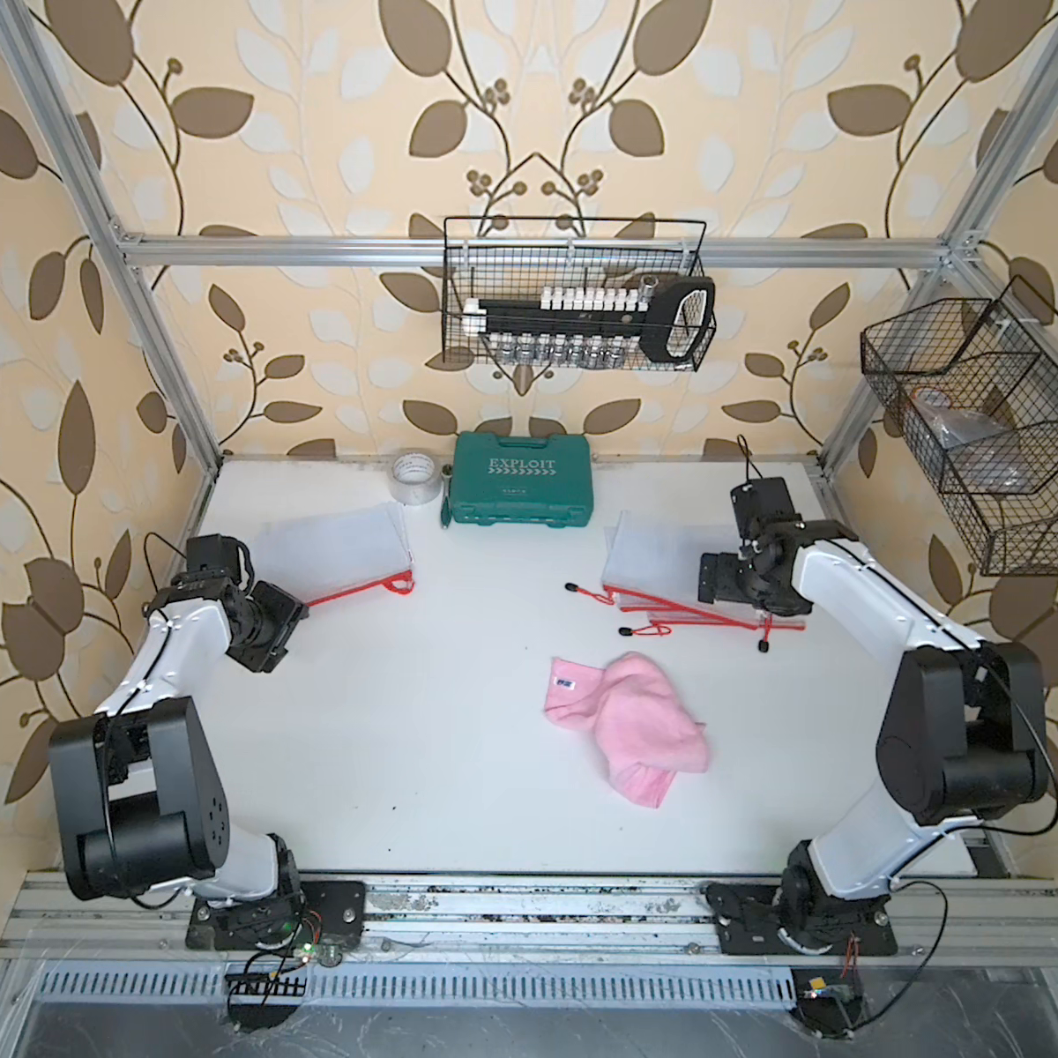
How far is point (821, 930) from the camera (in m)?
0.686
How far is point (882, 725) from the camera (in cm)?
51.7
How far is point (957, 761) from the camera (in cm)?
46.8
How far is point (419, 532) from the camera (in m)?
1.119
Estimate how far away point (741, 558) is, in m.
0.850
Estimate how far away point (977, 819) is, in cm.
50.8
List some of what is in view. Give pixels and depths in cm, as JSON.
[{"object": "clear tape roll", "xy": [415, 478], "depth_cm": 119.2}, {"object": "green plastic tool case", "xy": [545, 480], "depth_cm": 114.9}]
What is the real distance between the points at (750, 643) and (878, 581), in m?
0.430
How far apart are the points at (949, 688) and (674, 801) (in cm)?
46.8
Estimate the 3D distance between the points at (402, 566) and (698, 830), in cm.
56.7
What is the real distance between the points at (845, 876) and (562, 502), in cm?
64.2
